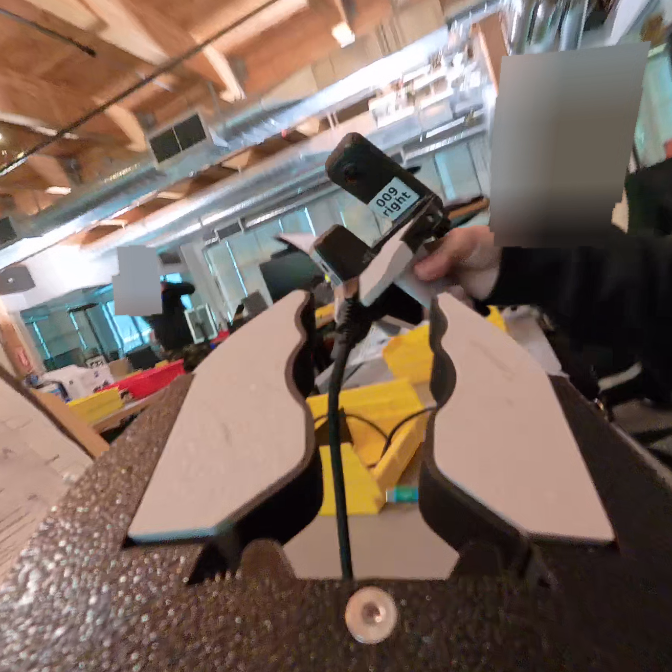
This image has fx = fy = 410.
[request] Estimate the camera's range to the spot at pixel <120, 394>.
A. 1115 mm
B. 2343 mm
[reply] B
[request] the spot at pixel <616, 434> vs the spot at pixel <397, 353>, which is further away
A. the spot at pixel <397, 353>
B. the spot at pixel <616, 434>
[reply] A
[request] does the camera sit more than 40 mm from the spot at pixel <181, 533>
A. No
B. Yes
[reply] B
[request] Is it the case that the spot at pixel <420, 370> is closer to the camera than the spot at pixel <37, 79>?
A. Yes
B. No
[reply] A
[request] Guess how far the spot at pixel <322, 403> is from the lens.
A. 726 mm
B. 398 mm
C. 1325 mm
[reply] A
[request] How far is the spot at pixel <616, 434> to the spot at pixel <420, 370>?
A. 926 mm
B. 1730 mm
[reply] A
